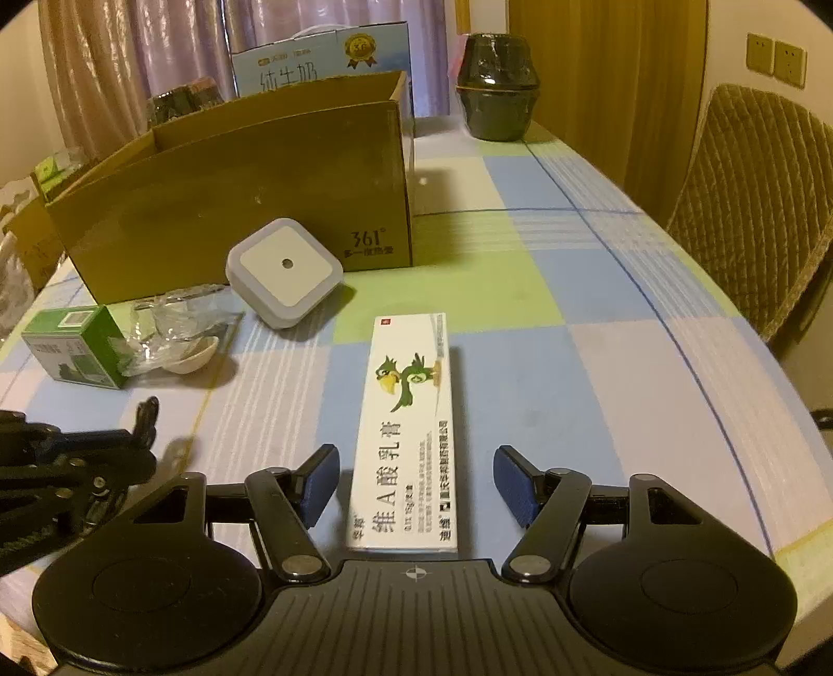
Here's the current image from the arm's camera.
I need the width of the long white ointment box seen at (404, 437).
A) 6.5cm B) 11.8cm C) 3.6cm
C) 3.6cm
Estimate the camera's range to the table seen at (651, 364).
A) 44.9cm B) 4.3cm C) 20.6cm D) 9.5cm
C) 20.6cm
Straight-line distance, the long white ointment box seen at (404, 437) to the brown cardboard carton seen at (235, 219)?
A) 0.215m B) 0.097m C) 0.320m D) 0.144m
A) 0.215m
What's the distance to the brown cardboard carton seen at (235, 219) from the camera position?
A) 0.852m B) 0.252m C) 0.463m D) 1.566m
B) 0.252m
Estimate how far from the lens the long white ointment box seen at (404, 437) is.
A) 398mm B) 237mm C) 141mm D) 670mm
C) 141mm
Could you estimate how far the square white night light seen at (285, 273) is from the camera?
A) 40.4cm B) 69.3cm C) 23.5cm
C) 23.5cm
